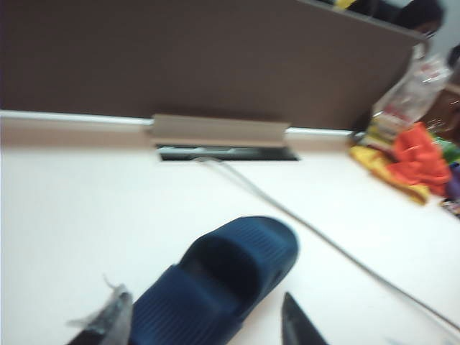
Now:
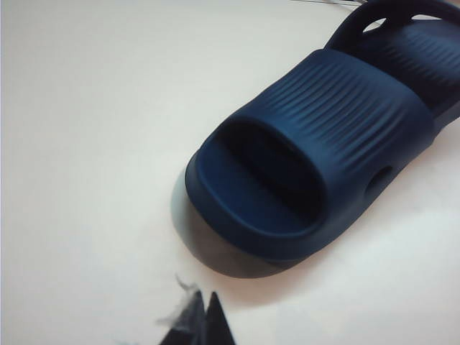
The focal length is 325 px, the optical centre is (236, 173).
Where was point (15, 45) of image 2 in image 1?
out of view
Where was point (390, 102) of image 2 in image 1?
[207, 318]
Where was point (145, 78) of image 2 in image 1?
[55, 274]
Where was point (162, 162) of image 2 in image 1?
out of view
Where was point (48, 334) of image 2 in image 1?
out of view
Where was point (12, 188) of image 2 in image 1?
out of view
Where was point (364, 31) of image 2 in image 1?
[210, 238]
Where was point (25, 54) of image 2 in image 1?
out of view
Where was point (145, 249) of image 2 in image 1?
out of view
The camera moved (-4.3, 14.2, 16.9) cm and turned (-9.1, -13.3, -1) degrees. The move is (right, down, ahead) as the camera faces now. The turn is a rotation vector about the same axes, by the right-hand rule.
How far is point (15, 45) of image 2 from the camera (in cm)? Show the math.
Match in image 1: out of view, so can't triangulate
Depth by eye ≈ 30.5 cm
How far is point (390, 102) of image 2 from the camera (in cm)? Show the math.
Match in image 1: (207, 318)
Lens distortion: small
Corrected for the turn = (207, 318) rotated by (9.1, 13.3, 1) degrees = (281, 260)
Disparity in y = 260 - 102 = 158 px
Pixels from centre = 260 - 173 = 87 px
Depth = (focal length * move down - pixels from centre * move ahead) / disparity = (325 * 14.2 - 87 * 16.9) / 158 = (4615 - 1470.3) / 158 = 3144.7 / 158 = 19.9 cm
